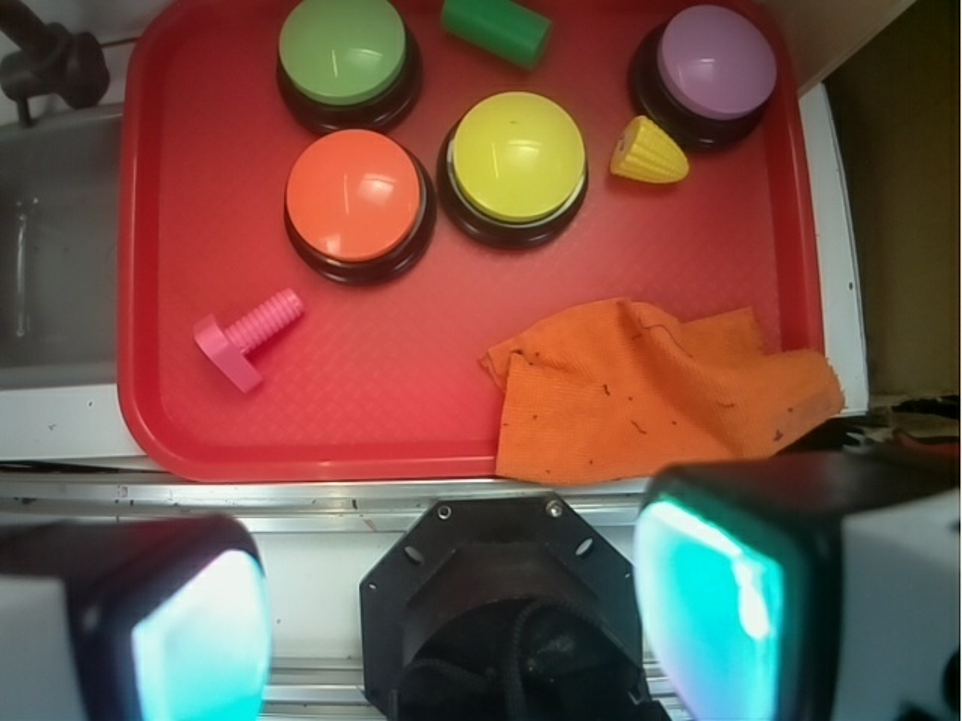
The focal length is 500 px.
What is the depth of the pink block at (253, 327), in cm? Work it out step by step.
Actual size: about 5.8 cm
Edge pixels: (215, 366), (291, 290)
Size in the image = sqrt((291 - 215)^2 + (366 - 290)^2) = 107 px
Distance from the camera = focal length * actual size / size in the image = 500 * 5.8 / 107 = 27.1 cm
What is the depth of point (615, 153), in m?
0.295
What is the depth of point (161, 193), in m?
0.291
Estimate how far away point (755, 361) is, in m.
0.279
